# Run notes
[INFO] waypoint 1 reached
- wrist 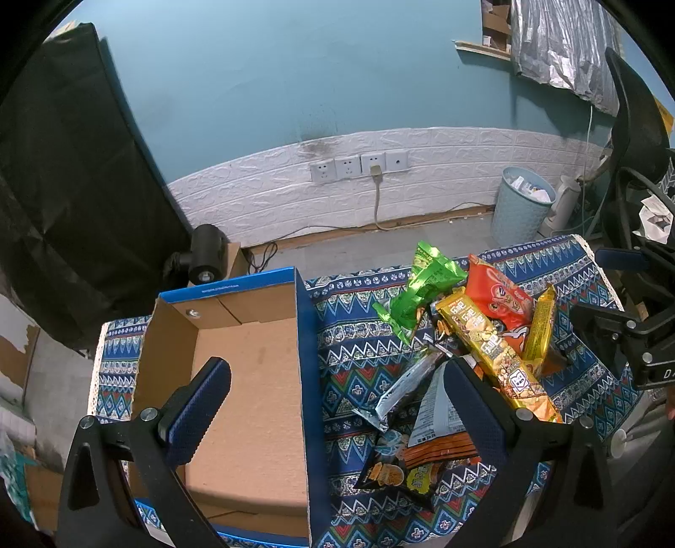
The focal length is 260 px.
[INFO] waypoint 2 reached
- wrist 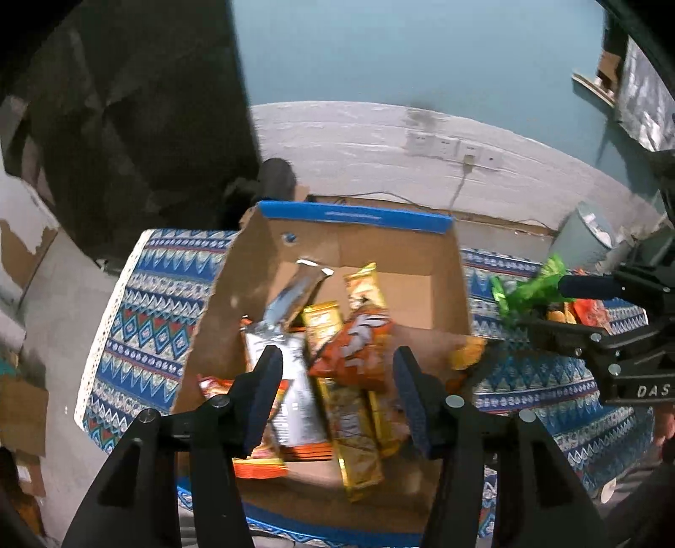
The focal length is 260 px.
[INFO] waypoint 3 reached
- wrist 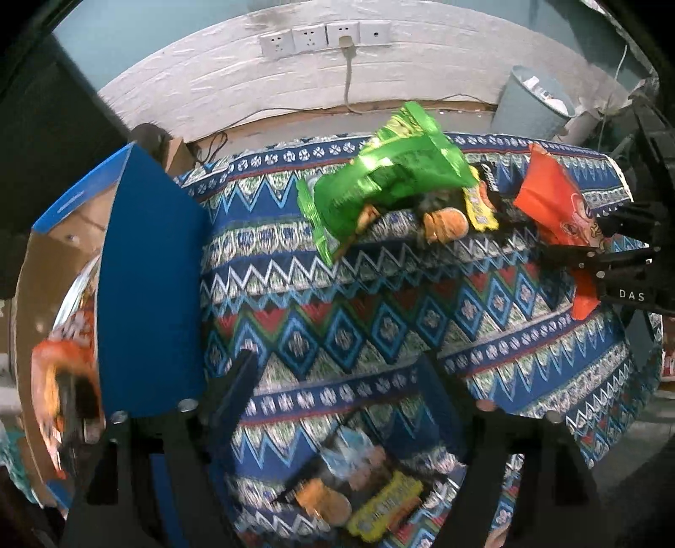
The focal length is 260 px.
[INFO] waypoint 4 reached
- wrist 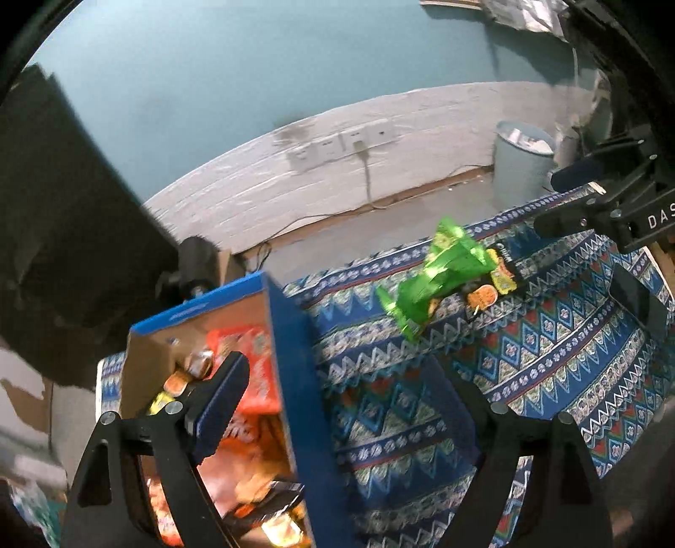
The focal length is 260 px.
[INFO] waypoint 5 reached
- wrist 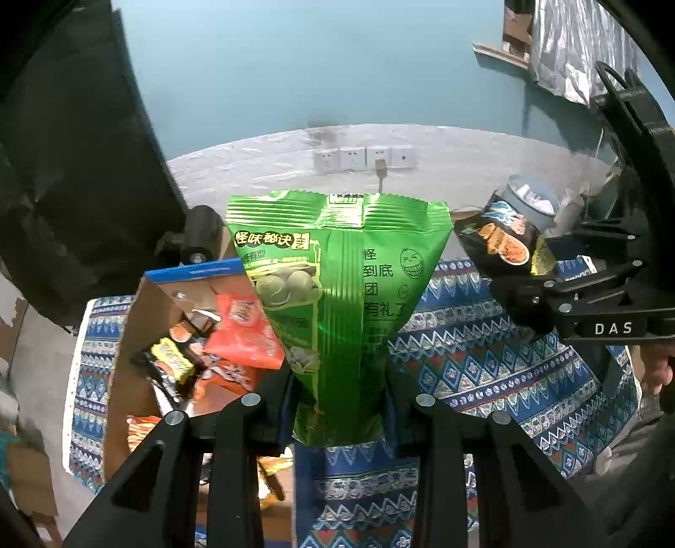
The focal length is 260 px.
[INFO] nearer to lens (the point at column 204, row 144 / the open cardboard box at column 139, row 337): open cardboard box at column 139, row 337
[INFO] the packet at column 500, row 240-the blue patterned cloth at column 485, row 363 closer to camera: packet
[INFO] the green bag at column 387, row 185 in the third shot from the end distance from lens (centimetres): 15.4
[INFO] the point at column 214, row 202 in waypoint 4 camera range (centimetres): 75.5
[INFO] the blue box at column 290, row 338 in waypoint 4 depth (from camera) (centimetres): 23.6
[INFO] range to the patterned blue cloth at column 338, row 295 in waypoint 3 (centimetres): 19.8
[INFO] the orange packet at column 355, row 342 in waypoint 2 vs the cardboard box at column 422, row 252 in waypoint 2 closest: orange packet
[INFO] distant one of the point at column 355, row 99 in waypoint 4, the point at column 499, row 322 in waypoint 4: point at column 355, row 99 in waypoint 4
